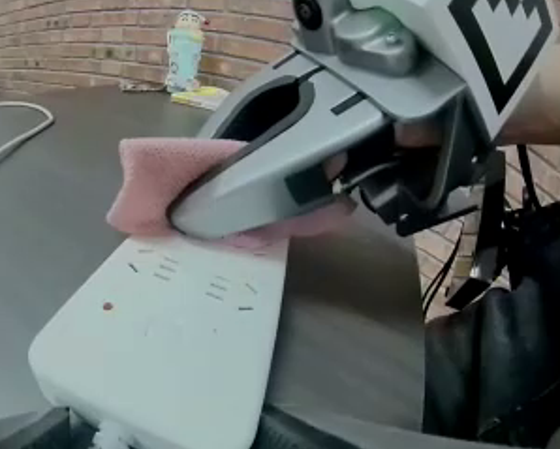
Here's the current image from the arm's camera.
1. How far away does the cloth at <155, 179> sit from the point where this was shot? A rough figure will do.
Maybe 12 cm.
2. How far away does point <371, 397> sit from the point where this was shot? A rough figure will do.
Maybe 14 cm.
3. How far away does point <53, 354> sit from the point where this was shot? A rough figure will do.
Maybe 7 cm.
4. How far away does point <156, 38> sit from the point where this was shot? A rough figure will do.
Maybe 80 cm.
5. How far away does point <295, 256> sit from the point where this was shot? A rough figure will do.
Maybe 22 cm.
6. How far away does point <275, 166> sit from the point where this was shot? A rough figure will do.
Maybe 12 cm.
